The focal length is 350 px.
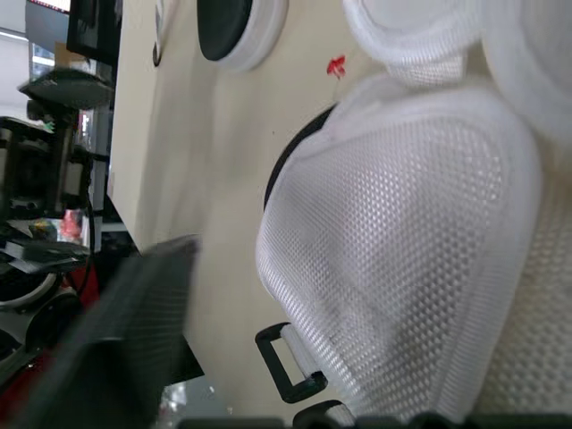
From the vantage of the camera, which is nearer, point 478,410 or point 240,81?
point 478,410

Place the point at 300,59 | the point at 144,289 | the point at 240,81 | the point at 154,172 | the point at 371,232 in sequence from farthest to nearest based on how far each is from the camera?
the point at 154,172, the point at 240,81, the point at 300,59, the point at 371,232, the point at 144,289

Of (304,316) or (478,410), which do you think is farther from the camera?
(304,316)

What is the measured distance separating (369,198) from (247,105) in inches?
6.20

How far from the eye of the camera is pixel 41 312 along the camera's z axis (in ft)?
1.110

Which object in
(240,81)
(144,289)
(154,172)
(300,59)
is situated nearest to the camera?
(144,289)

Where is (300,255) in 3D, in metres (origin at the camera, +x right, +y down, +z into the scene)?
(0.003, 0.012, 0.114)

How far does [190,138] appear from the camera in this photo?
0.309m

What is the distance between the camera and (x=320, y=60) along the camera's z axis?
0.171m

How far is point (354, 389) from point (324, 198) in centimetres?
5.4

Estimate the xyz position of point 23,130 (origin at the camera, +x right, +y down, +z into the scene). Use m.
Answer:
(-0.144, -0.047, 0.185)

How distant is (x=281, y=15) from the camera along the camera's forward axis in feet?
0.622

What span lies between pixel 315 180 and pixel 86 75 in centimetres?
13.0

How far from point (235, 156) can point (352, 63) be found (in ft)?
0.376

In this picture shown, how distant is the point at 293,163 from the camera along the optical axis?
0.401 feet

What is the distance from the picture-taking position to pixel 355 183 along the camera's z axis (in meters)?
0.101

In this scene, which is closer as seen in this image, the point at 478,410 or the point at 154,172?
the point at 478,410

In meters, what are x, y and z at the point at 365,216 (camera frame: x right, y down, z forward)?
(0.021, 0.000, 0.097)

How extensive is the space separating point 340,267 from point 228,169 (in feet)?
0.550

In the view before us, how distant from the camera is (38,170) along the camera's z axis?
191 mm

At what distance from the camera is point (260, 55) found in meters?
0.208

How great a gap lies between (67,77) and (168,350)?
15.7 cm

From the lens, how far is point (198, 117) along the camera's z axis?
29.4 cm
